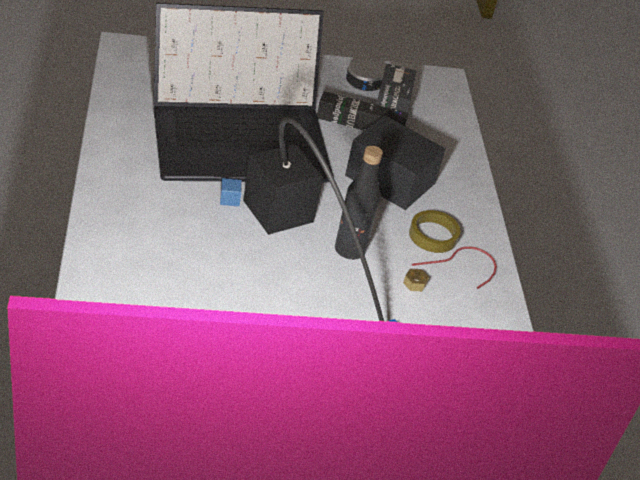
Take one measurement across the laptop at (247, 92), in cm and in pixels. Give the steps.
True size ≈ 33.7 cm
Edges: (154, 92), (316, 92)
Size in the image = 316 - 154 = 162 px
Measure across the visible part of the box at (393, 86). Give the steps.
True size ≈ 6.6 cm
Edges: (381, 83), (411, 91)
Size in the image = √((411 - 381)² + (91 - 83)²) = 31 px
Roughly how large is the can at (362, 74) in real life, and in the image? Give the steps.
True size ≈ 7.7 cm
Edges: (347, 70), (381, 79)
Size in the image = √((381 - 347)² + (79 - 70)²) = 35 px
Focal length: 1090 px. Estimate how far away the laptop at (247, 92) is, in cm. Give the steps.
Distance = focal length × true size / size in the image = 1090 × 33.7 / 162 = 226.7 cm
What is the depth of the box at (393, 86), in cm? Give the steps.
Distance = focal length × true size / size in the image = 1090 × 6.6 / 31 = 232.1 cm
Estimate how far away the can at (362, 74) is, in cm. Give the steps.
Distance = focal length × true size / size in the image = 1090 × 7.7 / 35 = 239.8 cm
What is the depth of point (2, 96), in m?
3.288
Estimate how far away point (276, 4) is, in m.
3.926
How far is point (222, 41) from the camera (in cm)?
220.0
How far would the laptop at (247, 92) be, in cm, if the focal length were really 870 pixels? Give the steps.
Distance = focal length × true size / size in the image = 870 × 33.7 / 162 = 181.0 cm
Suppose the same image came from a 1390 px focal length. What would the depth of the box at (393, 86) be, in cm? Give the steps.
Distance = focal length × true size / size in the image = 1390 × 6.6 / 31 = 295.9 cm
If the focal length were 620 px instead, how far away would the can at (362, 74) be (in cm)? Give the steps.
Distance = focal length × true size / size in the image = 620 × 7.7 / 35 = 136.4 cm
